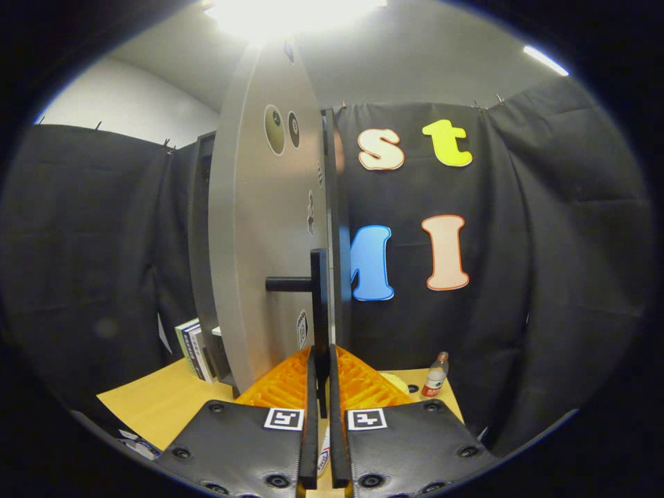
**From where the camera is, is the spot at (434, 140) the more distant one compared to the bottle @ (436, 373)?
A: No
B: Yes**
B

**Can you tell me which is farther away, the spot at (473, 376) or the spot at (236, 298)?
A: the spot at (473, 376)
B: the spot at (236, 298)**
A

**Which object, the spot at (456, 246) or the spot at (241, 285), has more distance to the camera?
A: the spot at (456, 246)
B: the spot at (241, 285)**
A

